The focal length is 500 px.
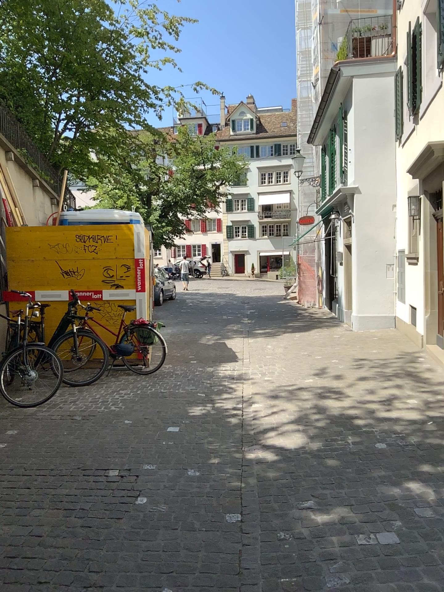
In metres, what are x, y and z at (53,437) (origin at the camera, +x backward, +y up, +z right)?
(-4.36, -1.25, -1.49)

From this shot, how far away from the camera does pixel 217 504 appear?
319 centimetres

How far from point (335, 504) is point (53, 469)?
207cm

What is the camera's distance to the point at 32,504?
3186 mm

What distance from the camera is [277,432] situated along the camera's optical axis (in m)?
4.41

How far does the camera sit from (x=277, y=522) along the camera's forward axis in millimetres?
2934

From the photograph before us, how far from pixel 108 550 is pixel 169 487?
0.77 meters

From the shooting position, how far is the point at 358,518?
2896 mm

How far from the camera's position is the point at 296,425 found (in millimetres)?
4547

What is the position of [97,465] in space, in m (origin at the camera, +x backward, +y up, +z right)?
(-3.80, -1.31, -0.96)

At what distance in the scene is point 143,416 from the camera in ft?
16.1

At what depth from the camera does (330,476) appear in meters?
3.47

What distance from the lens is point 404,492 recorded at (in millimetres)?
3162

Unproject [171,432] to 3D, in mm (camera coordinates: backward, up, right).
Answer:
(-4488, -1251, -469)
